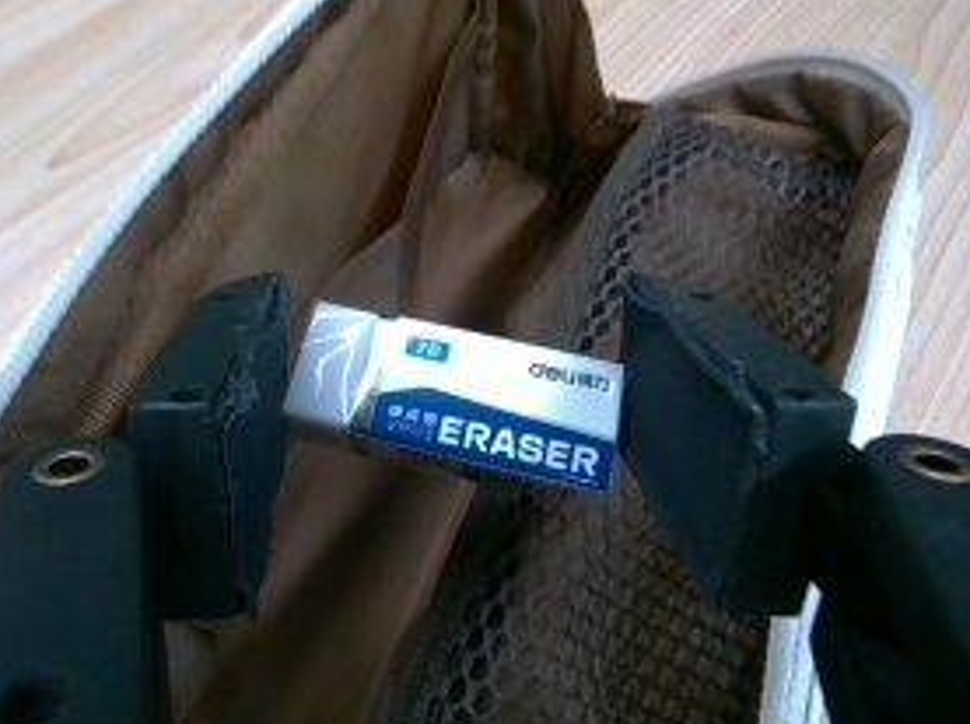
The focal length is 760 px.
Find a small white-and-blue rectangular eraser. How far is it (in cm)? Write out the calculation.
Position in the image: (481, 407)
Endpoints: (300, 367), (615, 436)
Apparent size = sqrt((615 - 300)**2 + (436 - 367)**2) = 322 px
Actual size ~ 4.1 cm
Depth = focal length * actual size / apparent size = 760 * 4.1 / 322 = 9.7 cm
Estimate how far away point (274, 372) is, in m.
0.093
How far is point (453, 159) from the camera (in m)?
0.210
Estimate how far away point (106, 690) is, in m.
0.049
